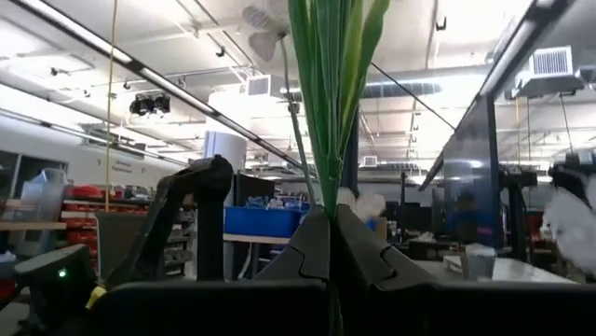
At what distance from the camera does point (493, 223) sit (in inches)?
30.16

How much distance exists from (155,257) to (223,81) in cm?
376.9

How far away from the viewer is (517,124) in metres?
3.863

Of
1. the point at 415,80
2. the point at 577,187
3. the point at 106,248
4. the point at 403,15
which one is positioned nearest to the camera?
the point at 577,187

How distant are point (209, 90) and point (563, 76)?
3999mm

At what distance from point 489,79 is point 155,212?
2.655m

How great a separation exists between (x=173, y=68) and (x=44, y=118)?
7.503 ft

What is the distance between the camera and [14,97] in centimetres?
409.7

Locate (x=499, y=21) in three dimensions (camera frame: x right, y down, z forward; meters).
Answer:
(1.781, -1.347, 2.689)

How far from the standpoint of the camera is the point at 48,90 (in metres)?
4.218

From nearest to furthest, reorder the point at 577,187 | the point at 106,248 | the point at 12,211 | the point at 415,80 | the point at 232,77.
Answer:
the point at 577,187, the point at 106,248, the point at 12,211, the point at 415,80, the point at 232,77

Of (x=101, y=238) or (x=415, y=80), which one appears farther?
(x=415, y=80)

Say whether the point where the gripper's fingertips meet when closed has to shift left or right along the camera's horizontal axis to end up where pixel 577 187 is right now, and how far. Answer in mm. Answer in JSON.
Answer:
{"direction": "right", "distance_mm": 338}

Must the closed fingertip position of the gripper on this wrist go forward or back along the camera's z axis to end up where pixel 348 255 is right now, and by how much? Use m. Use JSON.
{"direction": "back", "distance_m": 0.033}

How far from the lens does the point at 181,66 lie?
364.0 centimetres

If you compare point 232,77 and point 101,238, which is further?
point 232,77

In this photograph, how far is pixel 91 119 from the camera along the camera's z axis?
468.2 centimetres

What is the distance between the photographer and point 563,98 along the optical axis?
3.435 metres

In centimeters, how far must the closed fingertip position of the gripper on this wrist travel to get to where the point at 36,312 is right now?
42.3

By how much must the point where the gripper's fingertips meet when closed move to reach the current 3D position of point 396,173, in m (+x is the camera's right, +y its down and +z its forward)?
(1.354, 0.024, 4.278)

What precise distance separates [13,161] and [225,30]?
370.3cm

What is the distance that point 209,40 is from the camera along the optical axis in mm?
3203

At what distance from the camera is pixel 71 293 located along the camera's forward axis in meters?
0.372

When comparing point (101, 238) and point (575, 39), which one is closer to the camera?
point (101, 238)

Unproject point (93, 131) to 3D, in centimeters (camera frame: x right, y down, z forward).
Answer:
(-333.0, -62.1, 474.0)

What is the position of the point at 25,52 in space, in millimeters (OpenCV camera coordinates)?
(-3207, -1356, 3443)

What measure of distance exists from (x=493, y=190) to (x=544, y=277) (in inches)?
13.31
